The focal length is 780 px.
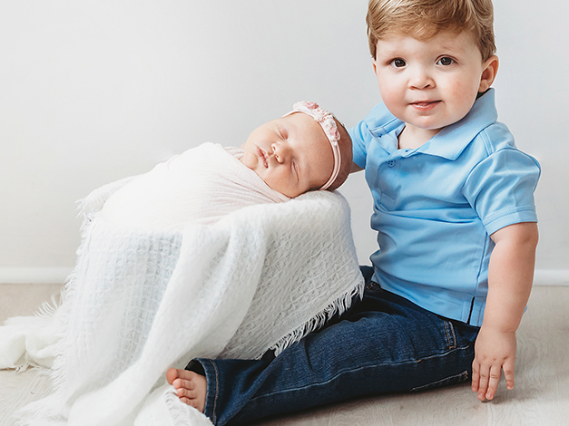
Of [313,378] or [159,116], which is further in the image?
[159,116]

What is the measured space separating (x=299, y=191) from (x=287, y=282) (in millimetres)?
137

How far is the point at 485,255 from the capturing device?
1173 millimetres

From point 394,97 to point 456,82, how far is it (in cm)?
10

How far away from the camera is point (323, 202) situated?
1.14 m

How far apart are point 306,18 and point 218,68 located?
205 mm

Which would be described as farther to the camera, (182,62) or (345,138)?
(182,62)

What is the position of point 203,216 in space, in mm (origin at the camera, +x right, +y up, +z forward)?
(-113, -4, 1101)

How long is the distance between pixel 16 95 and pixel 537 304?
1.15 metres

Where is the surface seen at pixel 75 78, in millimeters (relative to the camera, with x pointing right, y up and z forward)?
(-429, 278, 1622)

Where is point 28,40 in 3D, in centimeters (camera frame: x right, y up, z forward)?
(-52, 35, 161)

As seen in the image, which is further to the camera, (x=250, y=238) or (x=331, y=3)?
(x=331, y=3)

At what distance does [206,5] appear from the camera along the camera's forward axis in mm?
1539

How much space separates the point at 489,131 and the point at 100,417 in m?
0.69

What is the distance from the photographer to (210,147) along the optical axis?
1195mm

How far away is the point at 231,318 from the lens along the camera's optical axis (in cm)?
111

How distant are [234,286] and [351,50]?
0.66 metres

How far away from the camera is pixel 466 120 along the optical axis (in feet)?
3.87

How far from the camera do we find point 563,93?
1.50m

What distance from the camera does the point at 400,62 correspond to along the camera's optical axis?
1148mm

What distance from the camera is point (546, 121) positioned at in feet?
4.98
